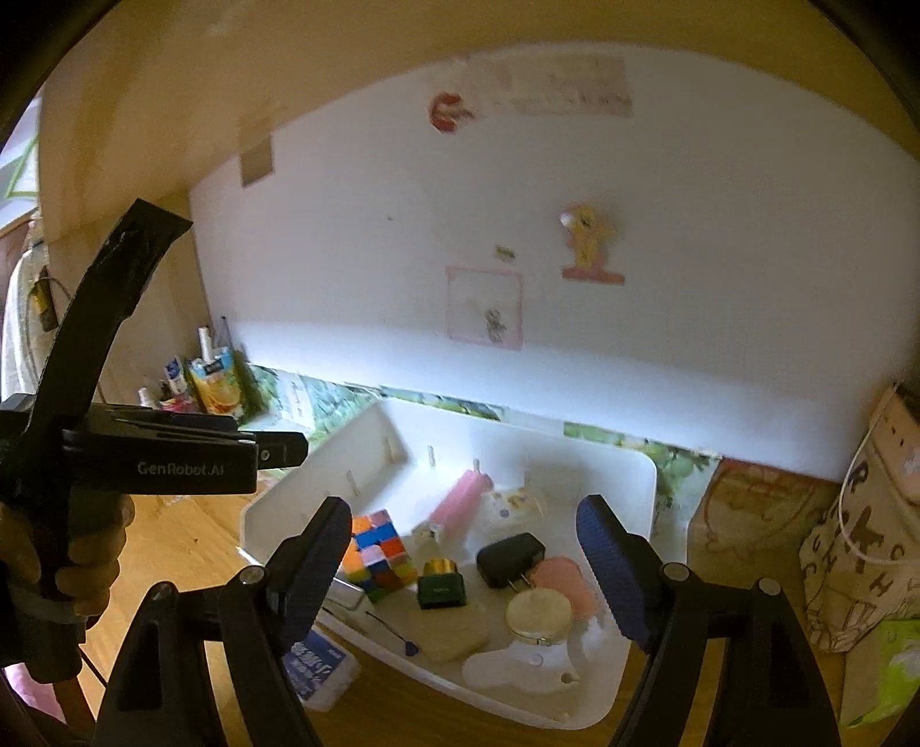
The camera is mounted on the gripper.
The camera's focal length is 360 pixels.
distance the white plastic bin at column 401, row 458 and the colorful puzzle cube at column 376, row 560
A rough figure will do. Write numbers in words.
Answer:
Nineteen centimetres.
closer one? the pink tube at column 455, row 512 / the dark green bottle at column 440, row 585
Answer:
The dark green bottle.
